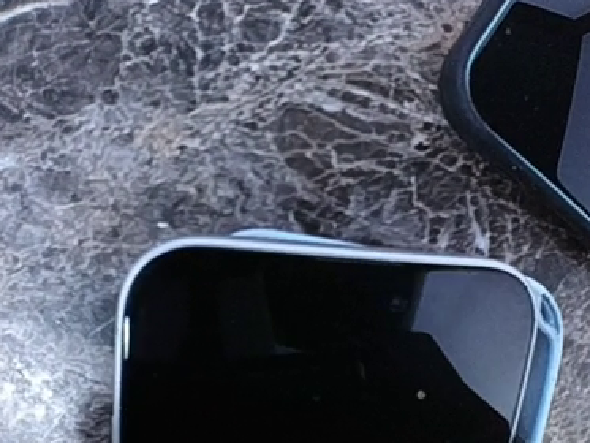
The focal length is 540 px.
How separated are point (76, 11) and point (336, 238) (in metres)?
0.071

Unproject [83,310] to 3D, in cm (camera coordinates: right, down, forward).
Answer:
(-4.2, 1.8, 10.2)

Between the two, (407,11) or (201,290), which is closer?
(201,290)

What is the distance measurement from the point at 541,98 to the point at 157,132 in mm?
76

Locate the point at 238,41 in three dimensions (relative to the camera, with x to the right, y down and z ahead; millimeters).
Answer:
(-11, -36, 104)

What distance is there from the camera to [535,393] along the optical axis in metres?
0.096

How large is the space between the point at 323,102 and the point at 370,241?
2.9 centimetres

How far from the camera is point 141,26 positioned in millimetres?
102

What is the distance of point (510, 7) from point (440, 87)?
0.022 m

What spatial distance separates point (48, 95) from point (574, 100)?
4.22 inches

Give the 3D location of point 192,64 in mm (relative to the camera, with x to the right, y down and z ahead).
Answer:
(-20, -31, 103)

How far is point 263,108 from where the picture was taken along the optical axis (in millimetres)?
104

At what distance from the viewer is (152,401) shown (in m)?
0.084

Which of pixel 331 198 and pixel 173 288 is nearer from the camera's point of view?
pixel 173 288

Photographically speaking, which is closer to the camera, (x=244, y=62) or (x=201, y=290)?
(x=201, y=290)

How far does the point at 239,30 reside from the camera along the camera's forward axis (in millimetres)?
104

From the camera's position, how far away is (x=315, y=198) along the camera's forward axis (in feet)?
0.346

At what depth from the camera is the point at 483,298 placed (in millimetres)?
88

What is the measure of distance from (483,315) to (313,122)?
0.159 ft

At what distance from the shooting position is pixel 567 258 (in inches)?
4.33

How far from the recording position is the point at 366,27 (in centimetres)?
10.6
